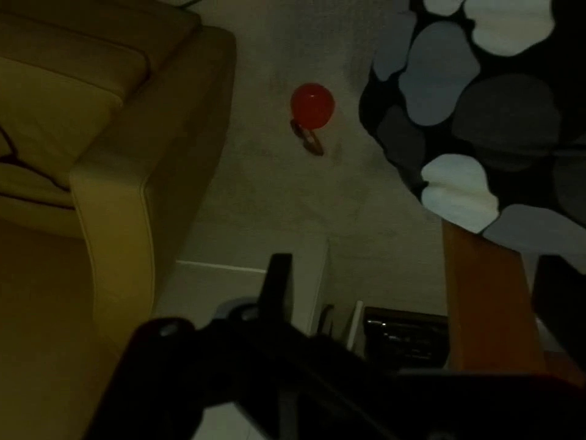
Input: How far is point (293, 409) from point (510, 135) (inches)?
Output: Approximately 15.4 in
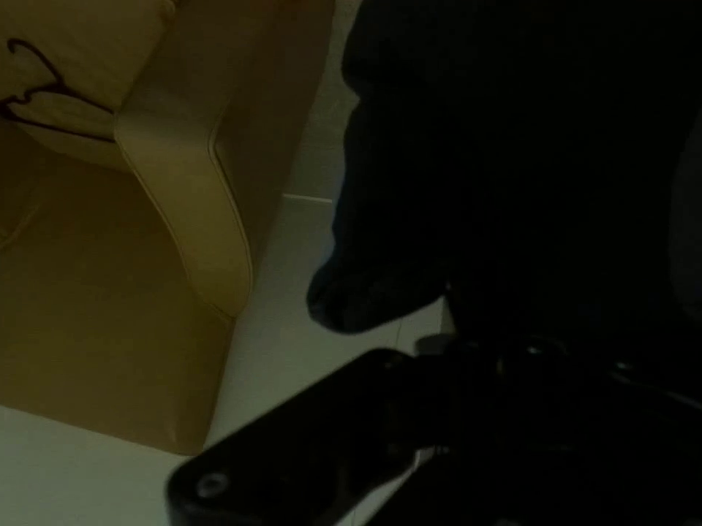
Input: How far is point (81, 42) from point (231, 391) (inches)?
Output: Approximately 30.5 in
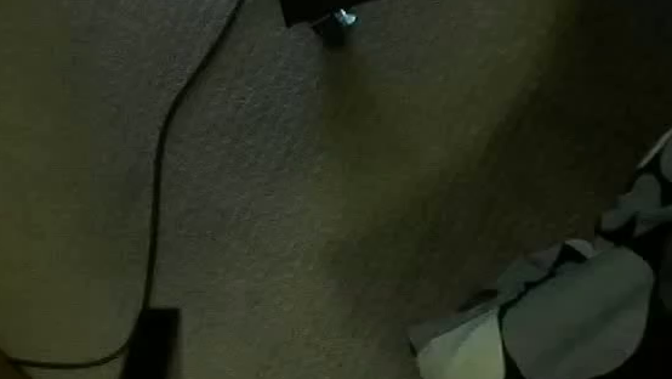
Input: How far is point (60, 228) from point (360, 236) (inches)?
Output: Approximately 18.3 in
